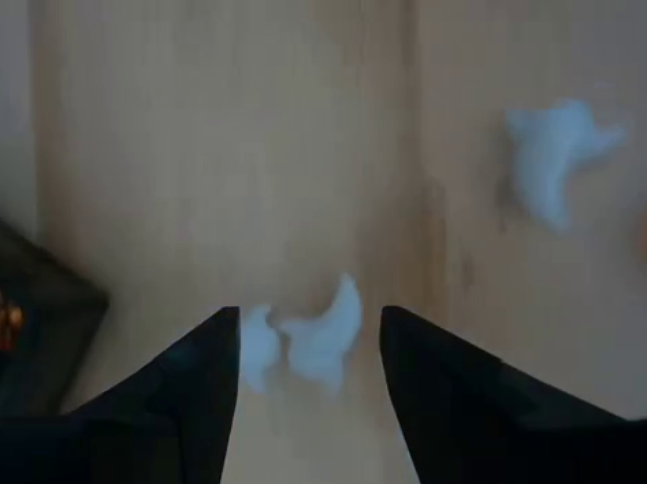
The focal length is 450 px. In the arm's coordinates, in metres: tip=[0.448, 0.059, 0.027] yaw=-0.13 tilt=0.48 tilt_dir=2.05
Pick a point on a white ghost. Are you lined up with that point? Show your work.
White ghost: at (327, 332)
Spot straight below the gripper: (328, 310)
Gap right in the picture ~ 0.000 m
Gap up in the picture ~ -0.007 m
Picture right, in the arm's axes = (cos(yaw), sin(yaw)) = (cos(-0.13), sin(-0.13)) = (0.992, -0.130)
Picture up, in the arm's axes = (-sin(yaw), cos(yaw)) = (0.130, 0.992)
Move = gap right * picture right + gap up * picture up = 0.000 * (0.992, -0.130) + (-0.007) * (0.130, 0.992) = (-0.001, -0.007) m
Goal = tip + move = (0.448, 0.059) + (-0.001, -0.007) = (0.447, 0.052) m
Distance to move = sqrt((-0.001)**2 + (-0.007)**2) = 0.007 m
Lined up (within 0.02 m)? 0.007 < 0.02, so yes
